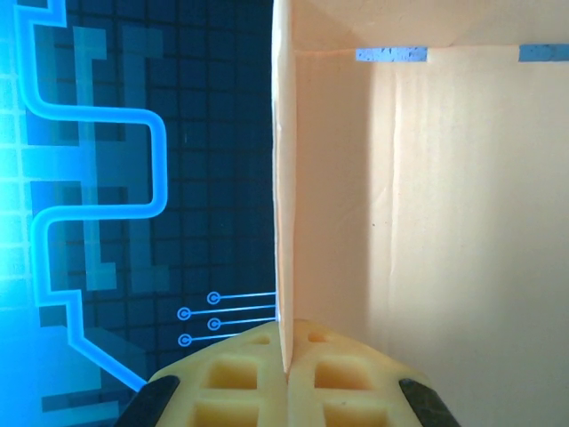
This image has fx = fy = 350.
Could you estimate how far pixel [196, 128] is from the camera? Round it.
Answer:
44 cm
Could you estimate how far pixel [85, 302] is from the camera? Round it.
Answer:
42 cm
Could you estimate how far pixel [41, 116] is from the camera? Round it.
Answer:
39 cm
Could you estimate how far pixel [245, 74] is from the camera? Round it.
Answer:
44 cm
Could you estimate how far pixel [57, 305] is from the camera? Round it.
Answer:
42 cm
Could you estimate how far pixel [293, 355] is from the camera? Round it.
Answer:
7 cm
